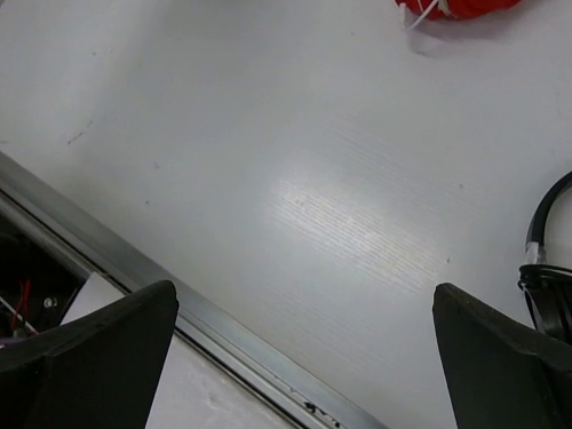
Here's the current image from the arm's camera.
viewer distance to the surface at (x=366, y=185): 15.3 inches
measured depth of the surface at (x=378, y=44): 16.6 inches
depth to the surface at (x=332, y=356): 14.3 inches
